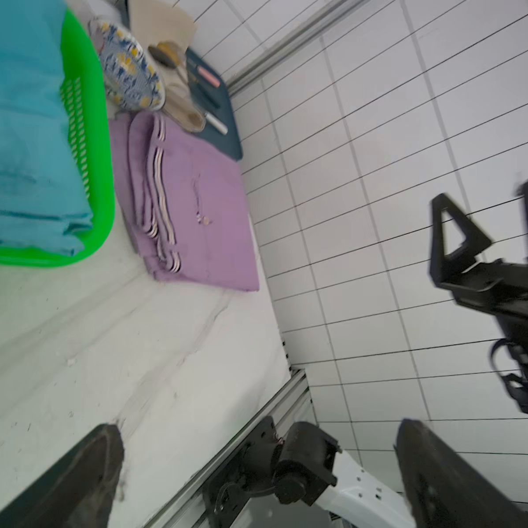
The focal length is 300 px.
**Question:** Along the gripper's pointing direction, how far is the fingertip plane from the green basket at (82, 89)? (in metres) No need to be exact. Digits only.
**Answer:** 0.28

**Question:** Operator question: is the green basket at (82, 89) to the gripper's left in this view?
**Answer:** Yes.

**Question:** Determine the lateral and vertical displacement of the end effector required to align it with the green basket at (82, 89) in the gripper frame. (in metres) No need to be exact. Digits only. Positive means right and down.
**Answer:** -0.16, -0.10

